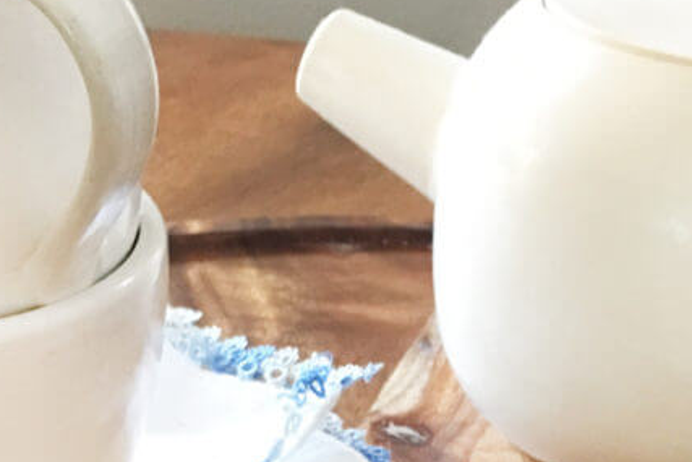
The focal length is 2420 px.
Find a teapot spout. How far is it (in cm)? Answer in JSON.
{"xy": [380, 89], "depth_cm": 60.1}
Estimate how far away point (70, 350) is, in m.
0.501
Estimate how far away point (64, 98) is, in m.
0.484
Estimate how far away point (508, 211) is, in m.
0.555
